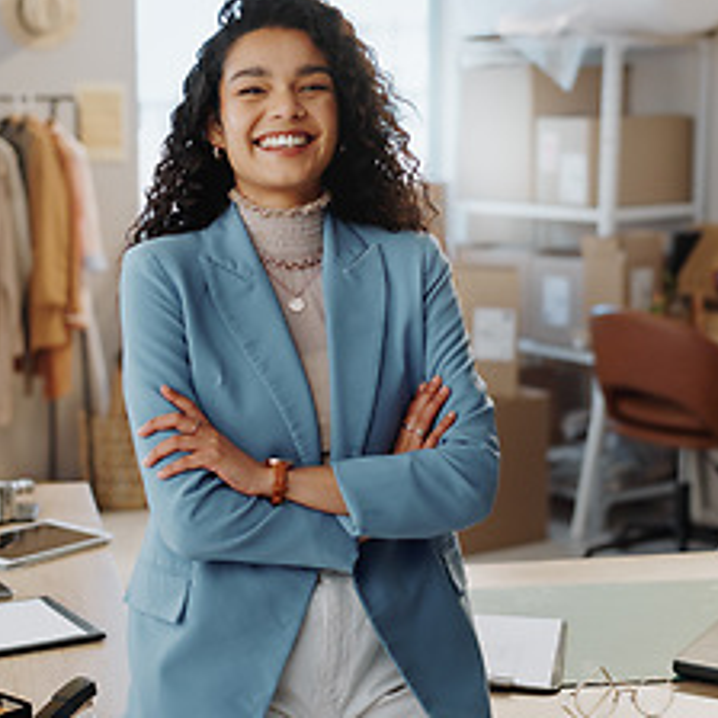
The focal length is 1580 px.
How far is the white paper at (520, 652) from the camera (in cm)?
226.8
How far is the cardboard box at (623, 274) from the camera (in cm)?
573.8
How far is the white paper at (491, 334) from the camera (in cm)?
557.8
